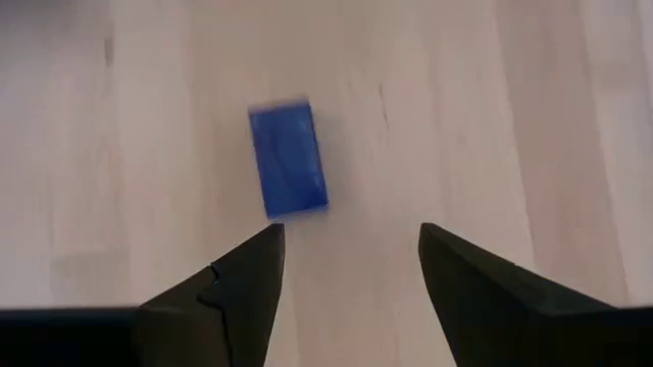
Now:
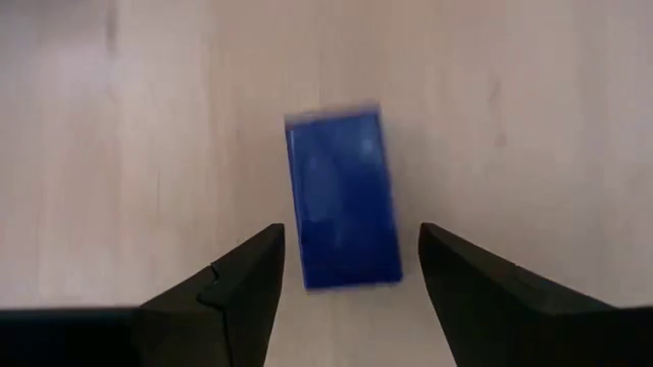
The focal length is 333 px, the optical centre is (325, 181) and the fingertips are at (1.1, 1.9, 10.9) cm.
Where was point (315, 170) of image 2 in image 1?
[273, 154]
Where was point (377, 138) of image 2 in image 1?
[311, 126]
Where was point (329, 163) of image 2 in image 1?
[282, 148]
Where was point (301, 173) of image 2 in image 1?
[264, 157]
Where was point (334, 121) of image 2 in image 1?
[282, 112]
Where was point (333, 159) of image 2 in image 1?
[284, 144]
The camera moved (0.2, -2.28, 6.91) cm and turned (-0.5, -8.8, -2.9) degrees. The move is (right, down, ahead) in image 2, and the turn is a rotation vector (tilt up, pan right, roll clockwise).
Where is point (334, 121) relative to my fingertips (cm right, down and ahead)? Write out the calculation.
Same point in image 1: (282, 112)
Lens distortion: small, but the shift is too small to rely on once the turn is undone
Depth ~ 11.8 cm
Right of the camera = (x - centre x) * depth / focal length = (334 - 325) * 11.8 / 333 = 0.3 cm
Down from the camera = (y - centre y) * depth / focal length = (121 - 181) * 11.8 / 333 = -2.1 cm
Offset = (right, down, depth) - fingertips = (0.3, -2.1, 11.8) - (1.1, 1.9, 10.9) = (-0.8, -4.0, 0.9) cm
Between the fingers? no
